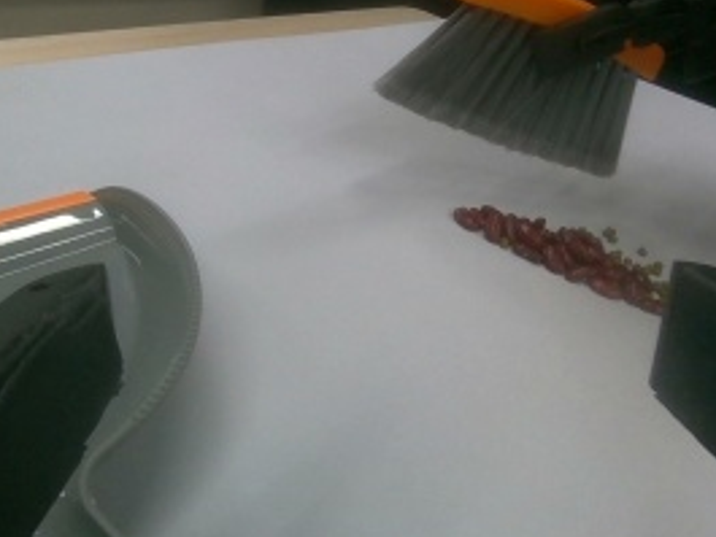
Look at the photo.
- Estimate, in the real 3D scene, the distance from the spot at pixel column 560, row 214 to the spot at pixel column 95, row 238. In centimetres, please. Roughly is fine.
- The distance is about 24 centimetres.
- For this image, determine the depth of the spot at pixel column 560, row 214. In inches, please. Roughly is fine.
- Roughly 13 inches.
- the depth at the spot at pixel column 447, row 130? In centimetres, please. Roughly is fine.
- The depth is 39 centimetres.
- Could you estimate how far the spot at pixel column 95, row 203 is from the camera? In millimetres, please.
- Around 241 millimetres.
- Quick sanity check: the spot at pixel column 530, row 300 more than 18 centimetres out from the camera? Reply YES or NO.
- YES
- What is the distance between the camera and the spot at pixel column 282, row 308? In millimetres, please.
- Estimated at 228 millimetres.
